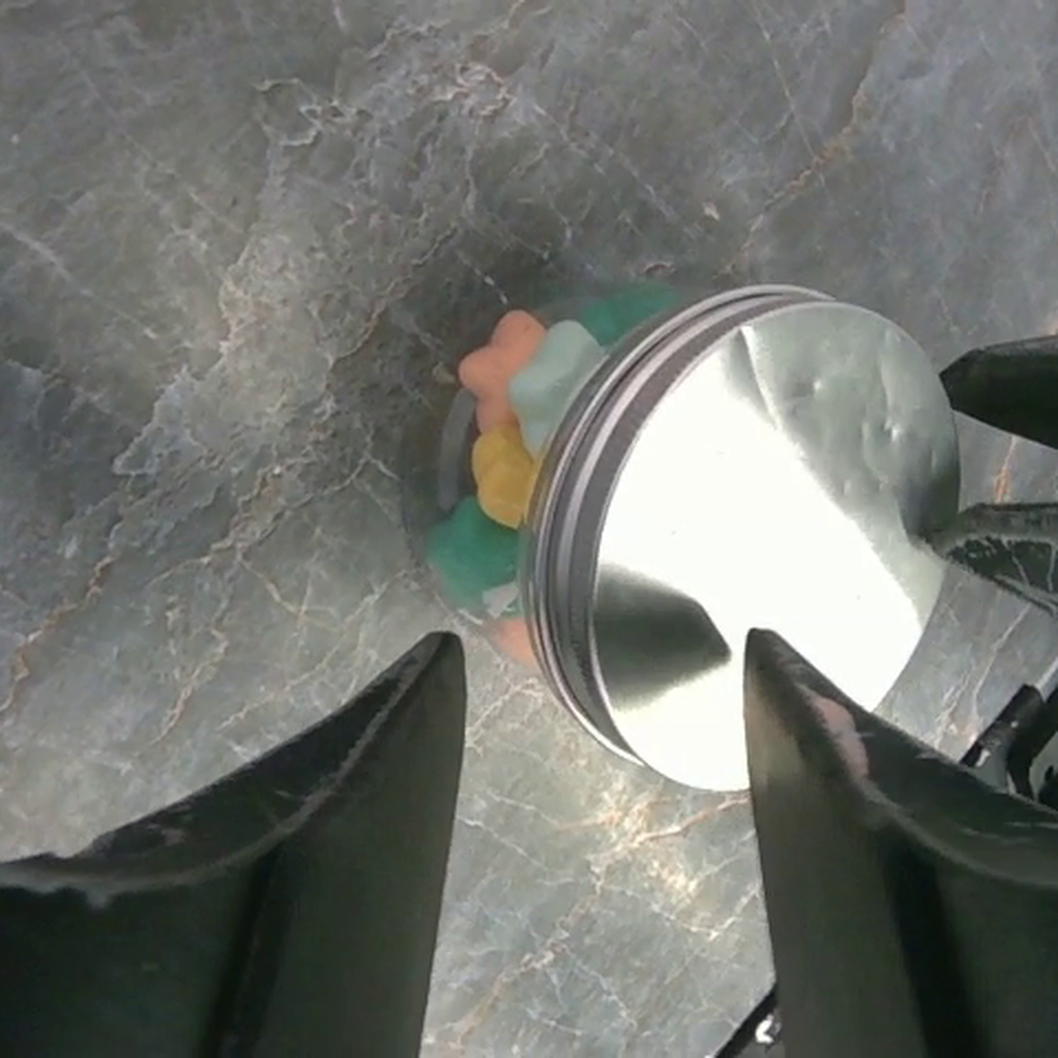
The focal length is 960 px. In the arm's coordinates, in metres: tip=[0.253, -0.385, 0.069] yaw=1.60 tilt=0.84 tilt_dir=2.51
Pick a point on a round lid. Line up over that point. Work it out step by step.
Round lid: pixel (750, 472)
Spot straight below the gripper: (599, 650)
Error right in the picture ≈ 0.019 m
Error up in the picture ≈ 0.028 m
Picture right, in the arm's axes = (cos(yaw), sin(yaw)) = (cos(1.60), sin(1.60)) = (-0.029, 1.000)
Picture up, in the arm's axes = (-sin(yaw), cos(yaw)) = (-1.000, -0.029)
Move = error right × picture right + error up × picture up = 0.019 × (-0.029, 1.000) + 0.028 × (-1.000, -0.029) = (-0.029, 0.018) m
New position = tip + move = (0.253, -0.385) + (-0.029, 0.018) = (0.224, -0.367) m
Distance to move = √((-0.029)² + 0.018²) = 0.034 m
Lined up already (within 0.02 m)? 0.034 ≥ 0.02, so no
